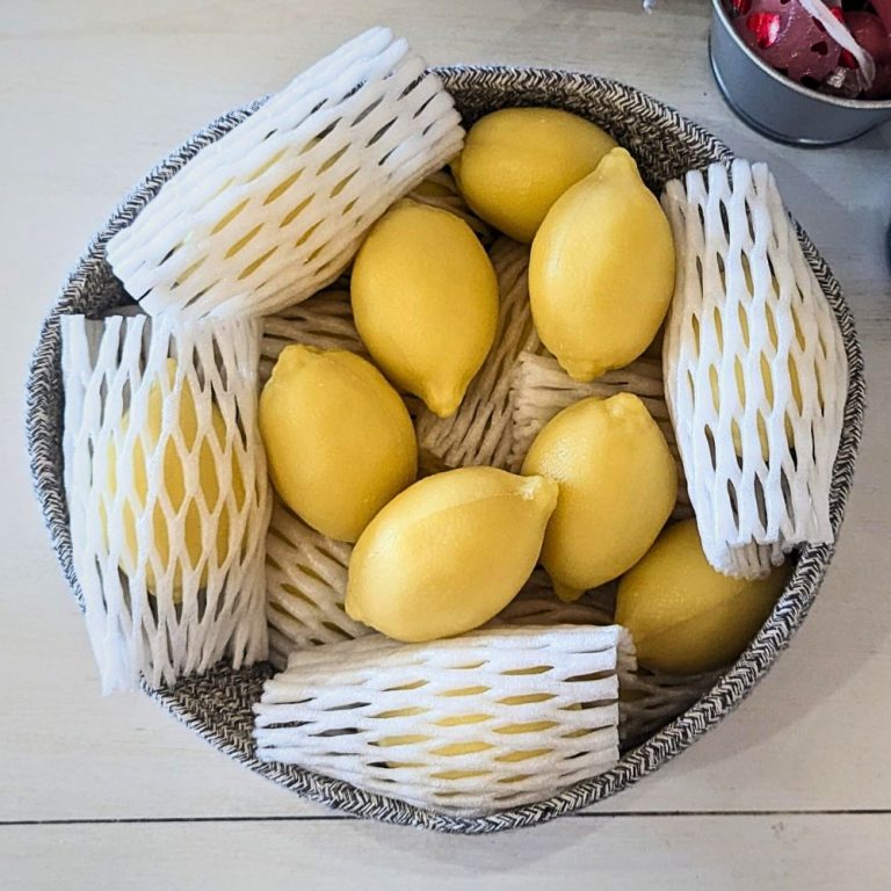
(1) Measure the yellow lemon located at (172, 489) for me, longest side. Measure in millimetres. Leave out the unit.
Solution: 90
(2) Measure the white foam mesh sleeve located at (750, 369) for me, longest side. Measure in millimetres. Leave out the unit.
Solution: 152
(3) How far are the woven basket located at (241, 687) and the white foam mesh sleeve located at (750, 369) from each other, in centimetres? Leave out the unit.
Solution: 22.8
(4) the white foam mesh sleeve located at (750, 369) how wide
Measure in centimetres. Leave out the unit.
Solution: 6.7
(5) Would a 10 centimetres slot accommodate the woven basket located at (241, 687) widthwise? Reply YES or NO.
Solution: NO
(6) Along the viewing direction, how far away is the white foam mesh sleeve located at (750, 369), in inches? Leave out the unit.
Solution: 24.7
